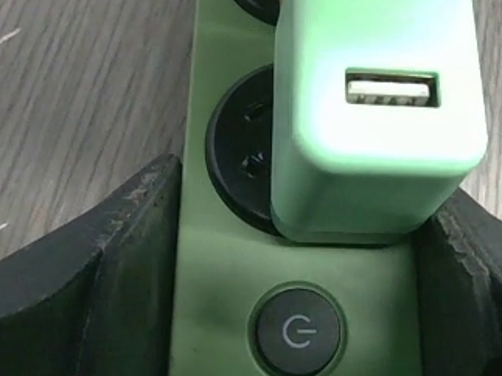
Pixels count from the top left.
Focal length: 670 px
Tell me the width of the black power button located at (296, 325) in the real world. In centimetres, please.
Best guess: 1.5 centimetres.
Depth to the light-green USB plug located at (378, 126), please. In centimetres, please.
About 8.3 centimetres.
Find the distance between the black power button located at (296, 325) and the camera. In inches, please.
Depth: 4.5 inches.
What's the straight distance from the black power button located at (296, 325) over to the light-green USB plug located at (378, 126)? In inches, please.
Just about 1.9 inches.
